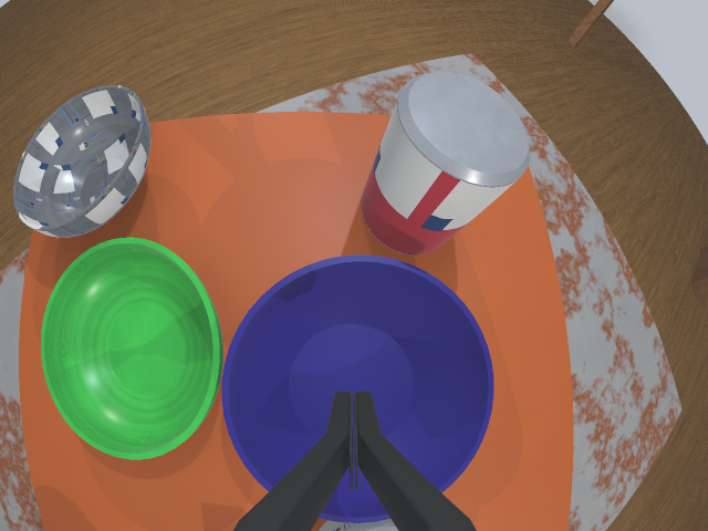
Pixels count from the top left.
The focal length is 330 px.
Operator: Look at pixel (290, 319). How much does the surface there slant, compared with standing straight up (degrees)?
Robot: 32
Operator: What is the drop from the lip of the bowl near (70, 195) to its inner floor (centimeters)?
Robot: 5
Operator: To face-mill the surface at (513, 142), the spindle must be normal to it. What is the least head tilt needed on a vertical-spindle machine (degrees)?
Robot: 0
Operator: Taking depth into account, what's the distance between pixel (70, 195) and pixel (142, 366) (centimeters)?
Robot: 16
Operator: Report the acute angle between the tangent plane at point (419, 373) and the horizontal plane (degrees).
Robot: 50
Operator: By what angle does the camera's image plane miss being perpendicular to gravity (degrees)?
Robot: 18
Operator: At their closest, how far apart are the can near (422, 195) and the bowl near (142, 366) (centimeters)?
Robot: 11
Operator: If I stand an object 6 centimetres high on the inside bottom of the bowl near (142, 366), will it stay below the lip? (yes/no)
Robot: no
